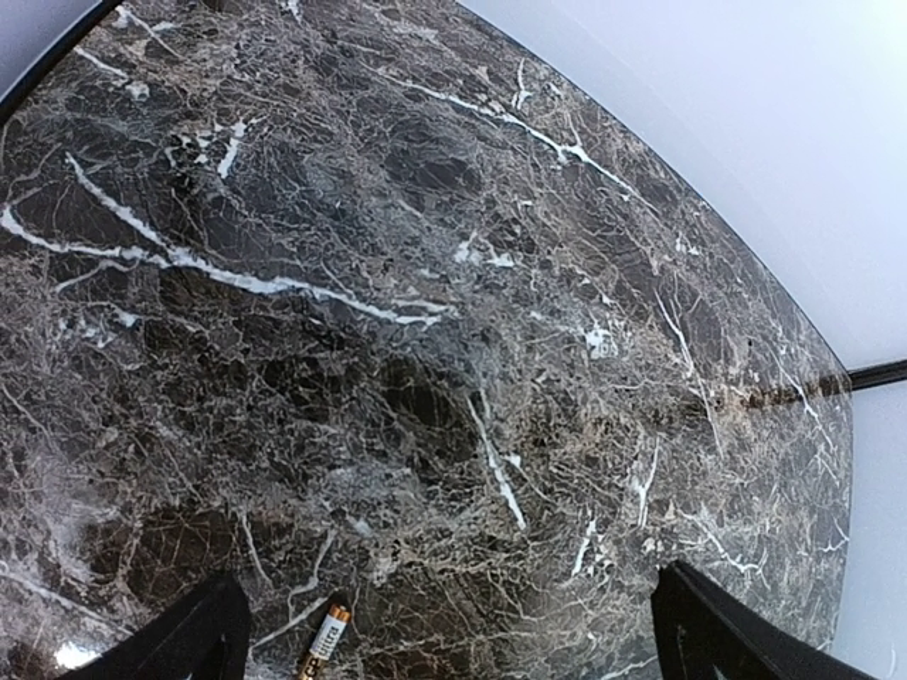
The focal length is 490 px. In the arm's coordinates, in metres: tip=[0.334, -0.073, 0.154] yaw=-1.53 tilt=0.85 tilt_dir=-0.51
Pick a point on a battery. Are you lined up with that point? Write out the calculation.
Battery: pixel (337, 616)
Going straight down, the gripper lands at: (297, 528)
Error right in the picture ~ 0.017 m
Error up in the picture ~ -0.044 m
Picture right, in the arm's axes = (cos(yaw), sin(yaw)) = (cos(-1.53), sin(-1.53)) = (0.041, -0.999)
Picture up, in the arm's axes = (-sin(yaw), cos(yaw)) = (0.999, 0.041)
Move = error right * picture right + error up * picture up = 0.017 * (0.041, -0.999) + (-0.044) * (0.999, 0.041) = (-0.043, -0.019) m
New position = tip + move = (0.334, -0.073) + (-0.043, -0.019) = (0.291, -0.092) m
Length of the move = sqrt((-0.043)**2 + (-0.019)**2) = 0.047 m
Lined up (within 0.02 m)? 0.047 >= 0.02, so no
